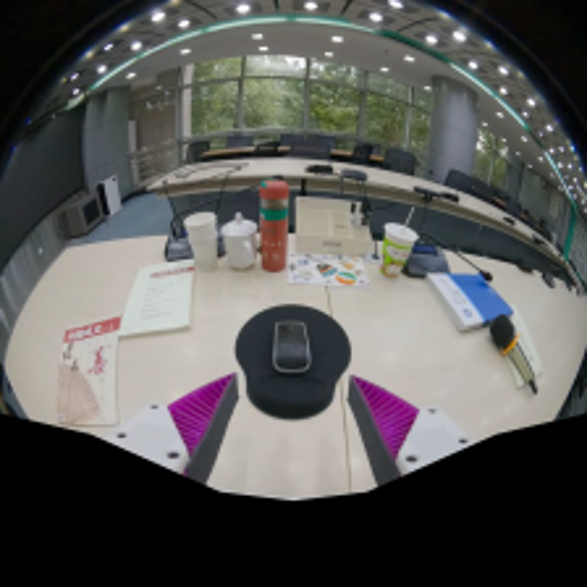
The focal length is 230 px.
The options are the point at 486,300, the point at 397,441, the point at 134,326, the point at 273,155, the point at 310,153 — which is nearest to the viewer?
the point at 397,441

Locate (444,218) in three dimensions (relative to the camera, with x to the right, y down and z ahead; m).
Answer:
(2.029, -0.998, 2.486)

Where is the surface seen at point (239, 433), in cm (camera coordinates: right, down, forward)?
(-8.0, 20.9, 28.6)

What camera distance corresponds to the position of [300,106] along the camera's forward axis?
3.574m

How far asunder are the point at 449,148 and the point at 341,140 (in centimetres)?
236.2

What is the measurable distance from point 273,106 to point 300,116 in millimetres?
610

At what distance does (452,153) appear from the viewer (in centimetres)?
265.0

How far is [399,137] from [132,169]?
6.068 m

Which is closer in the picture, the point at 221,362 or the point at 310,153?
the point at 221,362

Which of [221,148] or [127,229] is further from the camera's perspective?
[221,148]

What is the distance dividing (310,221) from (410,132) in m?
5.067

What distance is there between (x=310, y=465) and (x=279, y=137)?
5197mm

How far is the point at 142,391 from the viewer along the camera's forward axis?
311 millimetres

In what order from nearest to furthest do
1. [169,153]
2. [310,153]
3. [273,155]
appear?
[310,153]
[273,155]
[169,153]

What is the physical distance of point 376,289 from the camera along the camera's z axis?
556 millimetres

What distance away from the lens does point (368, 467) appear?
0.245 meters

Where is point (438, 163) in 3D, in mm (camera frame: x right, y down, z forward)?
(2597, -2309, 2971)

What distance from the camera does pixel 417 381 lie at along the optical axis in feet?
1.178

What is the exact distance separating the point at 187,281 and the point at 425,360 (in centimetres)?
57.4

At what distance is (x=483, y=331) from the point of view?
449 mm

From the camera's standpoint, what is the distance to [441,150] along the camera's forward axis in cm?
278.7

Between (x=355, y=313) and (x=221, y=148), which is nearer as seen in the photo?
(x=355, y=313)

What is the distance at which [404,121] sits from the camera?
3565 mm
